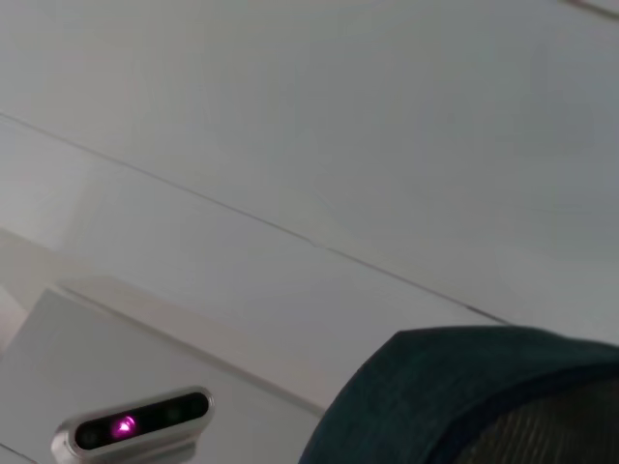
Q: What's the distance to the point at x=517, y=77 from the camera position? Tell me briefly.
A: Close to 0.340 m.
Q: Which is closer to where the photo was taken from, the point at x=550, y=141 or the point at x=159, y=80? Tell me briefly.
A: It looks like the point at x=550, y=141 is nearer.
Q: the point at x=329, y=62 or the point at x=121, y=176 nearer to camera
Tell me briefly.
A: The closer one is the point at x=329, y=62.
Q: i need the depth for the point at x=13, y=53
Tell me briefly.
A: Around 0.487 m.
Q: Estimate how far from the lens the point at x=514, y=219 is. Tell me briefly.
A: Its depth is about 0.432 m.
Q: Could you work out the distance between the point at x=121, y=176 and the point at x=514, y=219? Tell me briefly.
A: Somewhere around 0.382 m.
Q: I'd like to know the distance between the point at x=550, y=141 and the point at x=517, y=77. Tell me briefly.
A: Roughly 0.051 m.
